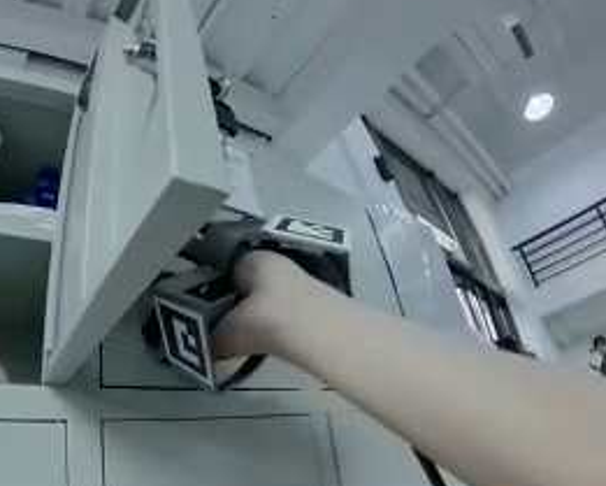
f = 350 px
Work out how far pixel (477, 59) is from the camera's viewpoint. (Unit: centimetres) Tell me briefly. From the lens, pixel (477, 59) is about 450.9 centimetres away.
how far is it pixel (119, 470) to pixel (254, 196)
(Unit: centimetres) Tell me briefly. The distance from pixel (119, 470) to pixel (254, 196) is 45.0 centimetres.
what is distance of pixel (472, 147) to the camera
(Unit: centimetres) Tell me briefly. The depth of pixel (472, 147) is 554.9 centimetres.
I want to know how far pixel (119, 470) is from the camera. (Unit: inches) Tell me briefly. The camera is separated from pixel (119, 470) by 8.9 inches.
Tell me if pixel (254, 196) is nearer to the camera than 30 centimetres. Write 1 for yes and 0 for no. 0
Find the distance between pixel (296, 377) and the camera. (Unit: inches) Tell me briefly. In this image, the depth of pixel (296, 377) is roughly 16.8 inches.
